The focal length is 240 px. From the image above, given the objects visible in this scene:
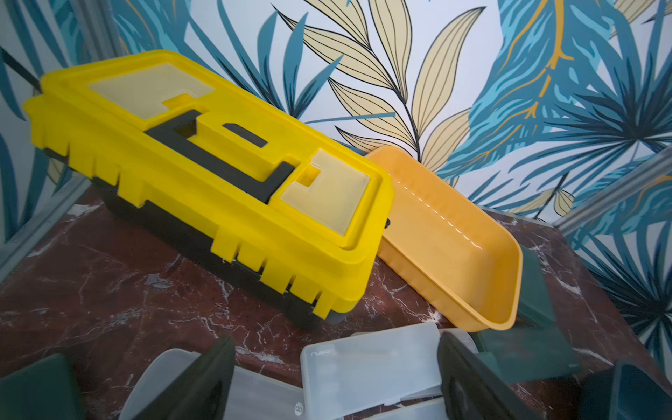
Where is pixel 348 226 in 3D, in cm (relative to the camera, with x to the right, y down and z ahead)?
(1.2, 1.6, 22.4)

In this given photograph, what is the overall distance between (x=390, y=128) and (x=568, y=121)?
398mm

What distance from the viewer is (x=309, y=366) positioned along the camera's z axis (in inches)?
10.18

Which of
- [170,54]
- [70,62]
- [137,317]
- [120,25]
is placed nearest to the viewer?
[137,317]

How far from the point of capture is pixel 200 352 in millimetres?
272

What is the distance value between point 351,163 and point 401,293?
0.245 meters

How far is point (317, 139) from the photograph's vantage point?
0.288 meters

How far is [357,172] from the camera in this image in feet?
0.912

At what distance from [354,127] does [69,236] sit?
0.485 m

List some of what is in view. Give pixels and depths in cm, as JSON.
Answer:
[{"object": "white case", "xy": [371, 366], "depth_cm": 28.2}]

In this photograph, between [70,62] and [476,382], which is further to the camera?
[70,62]

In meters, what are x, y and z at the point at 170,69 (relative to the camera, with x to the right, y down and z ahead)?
(-0.197, -0.155, 0.280)

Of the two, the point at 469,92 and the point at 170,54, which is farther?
the point at 469,92

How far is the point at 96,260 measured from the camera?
11.59 inches

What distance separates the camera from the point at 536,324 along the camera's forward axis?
426 mm

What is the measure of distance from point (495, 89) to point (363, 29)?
290 millimetres

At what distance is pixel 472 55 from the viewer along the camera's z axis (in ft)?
1.410

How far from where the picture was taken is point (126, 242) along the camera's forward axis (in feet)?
1.044
